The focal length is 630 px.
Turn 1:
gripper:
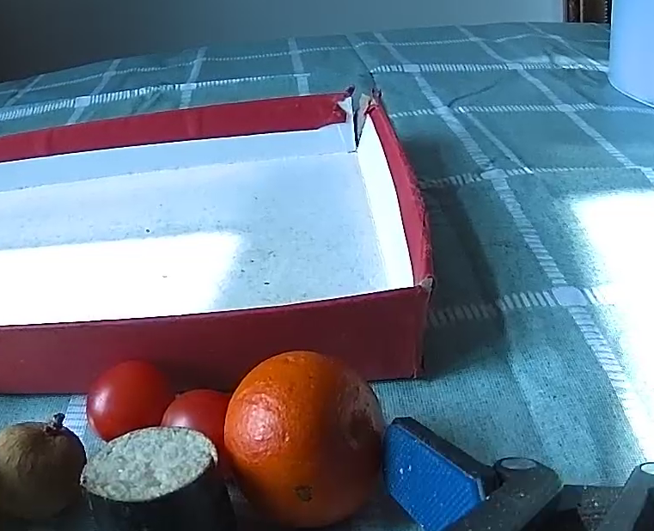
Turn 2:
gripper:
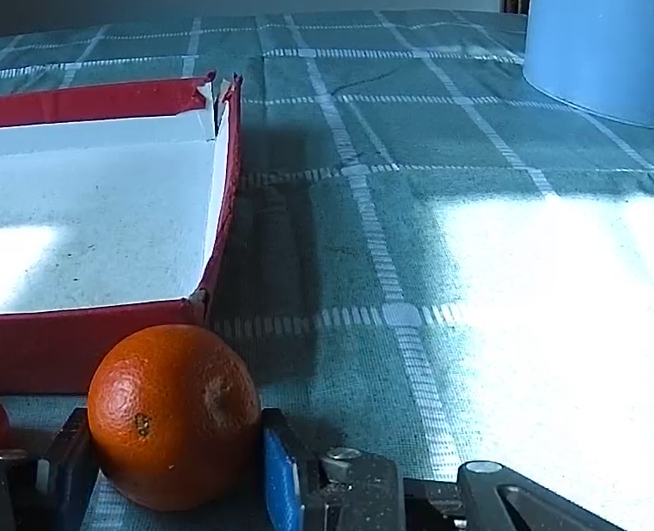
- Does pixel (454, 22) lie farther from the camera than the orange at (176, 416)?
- Yes
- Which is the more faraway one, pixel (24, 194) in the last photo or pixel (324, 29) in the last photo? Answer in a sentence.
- Pixel (324, 29) in the last photo is further away.
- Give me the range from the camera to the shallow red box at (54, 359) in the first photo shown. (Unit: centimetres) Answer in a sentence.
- Its depth is about 19.3 cm.
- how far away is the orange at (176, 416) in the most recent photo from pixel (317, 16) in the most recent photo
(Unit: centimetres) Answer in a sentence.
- It's about 55.6 cm.
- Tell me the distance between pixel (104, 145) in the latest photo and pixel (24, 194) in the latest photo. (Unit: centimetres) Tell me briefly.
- Roughly 5.8 cm in a straight line.
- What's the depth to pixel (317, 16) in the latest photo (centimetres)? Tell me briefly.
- Somewhere near 59.9 cm.
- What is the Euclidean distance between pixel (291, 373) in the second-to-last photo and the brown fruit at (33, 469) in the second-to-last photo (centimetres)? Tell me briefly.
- ~7.4 cm
